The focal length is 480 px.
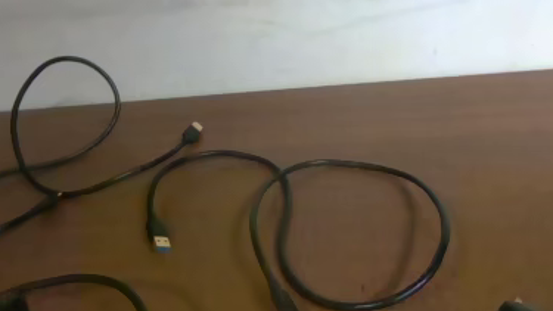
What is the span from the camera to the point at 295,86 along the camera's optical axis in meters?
0.63

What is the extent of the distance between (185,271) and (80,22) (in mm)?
397

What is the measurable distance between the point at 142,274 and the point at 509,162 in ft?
1.09

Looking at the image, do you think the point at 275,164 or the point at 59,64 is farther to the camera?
the point at 59,64

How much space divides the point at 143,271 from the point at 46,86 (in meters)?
0.40

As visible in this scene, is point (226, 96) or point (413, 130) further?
point (226, 96)

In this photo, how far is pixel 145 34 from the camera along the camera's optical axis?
606 mm

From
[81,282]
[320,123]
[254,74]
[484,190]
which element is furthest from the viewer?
[254,74]

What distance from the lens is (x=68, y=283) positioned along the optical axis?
35.9 centimetres

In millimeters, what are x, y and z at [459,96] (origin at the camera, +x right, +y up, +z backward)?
(212, 69, -557)

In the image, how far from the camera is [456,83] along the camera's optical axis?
0.59 metres

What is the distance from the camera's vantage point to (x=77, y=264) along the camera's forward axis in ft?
1.24

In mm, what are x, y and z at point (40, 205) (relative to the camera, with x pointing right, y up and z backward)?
(-222, -47, -446)

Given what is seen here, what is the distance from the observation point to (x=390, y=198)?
409 millimetres

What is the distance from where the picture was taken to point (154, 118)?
23.41 inches

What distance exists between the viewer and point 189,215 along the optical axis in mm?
418

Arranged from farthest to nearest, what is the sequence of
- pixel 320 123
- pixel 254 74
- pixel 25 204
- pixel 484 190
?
pixel 254 74 → pixel 320 123 → pixel 25 204 → pixel 484 190

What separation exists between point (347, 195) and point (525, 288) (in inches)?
6.16

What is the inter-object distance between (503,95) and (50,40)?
564mm

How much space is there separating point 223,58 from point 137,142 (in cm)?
15.8

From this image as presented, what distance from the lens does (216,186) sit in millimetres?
453

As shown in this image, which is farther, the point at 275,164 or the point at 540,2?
the point at 540,2

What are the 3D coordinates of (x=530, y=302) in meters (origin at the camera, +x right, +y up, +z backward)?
(0.159, -0.093, -0.301)
